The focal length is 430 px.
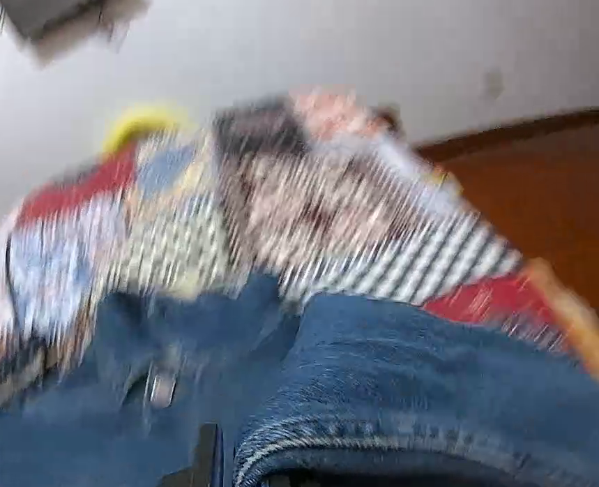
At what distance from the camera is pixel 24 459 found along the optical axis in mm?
295

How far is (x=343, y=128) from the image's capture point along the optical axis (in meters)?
0.70

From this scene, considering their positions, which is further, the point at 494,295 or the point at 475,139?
the point at 475,139

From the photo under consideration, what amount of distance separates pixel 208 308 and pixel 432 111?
137.8 centimetres

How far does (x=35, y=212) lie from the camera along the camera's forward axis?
0.66m

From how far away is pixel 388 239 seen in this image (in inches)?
18.37

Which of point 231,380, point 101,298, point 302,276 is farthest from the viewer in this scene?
point 302,276

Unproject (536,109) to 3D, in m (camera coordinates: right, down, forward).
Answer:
(0.972, -0.586, 1.515)

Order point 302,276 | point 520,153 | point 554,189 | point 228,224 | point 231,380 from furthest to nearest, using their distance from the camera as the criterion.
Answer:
point 520,153
point 554,189
point 228,224
point 302,276
point 231,380

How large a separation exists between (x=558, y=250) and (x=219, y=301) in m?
1.06

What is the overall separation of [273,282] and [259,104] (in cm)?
49.3

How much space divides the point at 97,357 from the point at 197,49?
1.18 meters

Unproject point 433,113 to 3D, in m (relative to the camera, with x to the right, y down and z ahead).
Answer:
(0.501, -0.494, 1.500)

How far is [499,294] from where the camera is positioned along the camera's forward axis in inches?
13.35

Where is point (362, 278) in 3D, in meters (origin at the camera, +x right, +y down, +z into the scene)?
(0.063, 0.033, 0.426)

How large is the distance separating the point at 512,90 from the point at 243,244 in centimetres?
145.6

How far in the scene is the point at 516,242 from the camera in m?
1.13

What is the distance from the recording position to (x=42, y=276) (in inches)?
22.82

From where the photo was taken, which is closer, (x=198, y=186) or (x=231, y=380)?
(x=231, y=380)

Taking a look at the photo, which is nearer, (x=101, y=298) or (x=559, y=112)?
(x=101, y=298)

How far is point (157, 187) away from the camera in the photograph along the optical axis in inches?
24.90

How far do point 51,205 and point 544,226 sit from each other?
1.26 m

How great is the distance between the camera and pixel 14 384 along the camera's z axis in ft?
1.51
